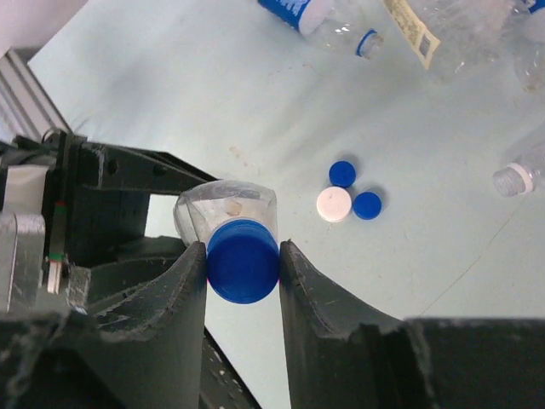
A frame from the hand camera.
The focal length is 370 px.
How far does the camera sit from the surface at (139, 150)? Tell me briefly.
Looks like 19.7 cm.
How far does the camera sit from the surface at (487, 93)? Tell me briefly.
Looks like 41.7 cm.
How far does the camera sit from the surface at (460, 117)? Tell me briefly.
Looks like 41.8 cm.
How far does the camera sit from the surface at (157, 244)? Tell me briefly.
Looks like 23.1 cm.
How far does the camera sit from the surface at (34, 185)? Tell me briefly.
Looks like 15.6 cm.
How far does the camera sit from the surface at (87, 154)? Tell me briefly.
Looks like 16.3 cm.
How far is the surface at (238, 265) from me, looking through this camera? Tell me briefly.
It's 13.4 cm away.
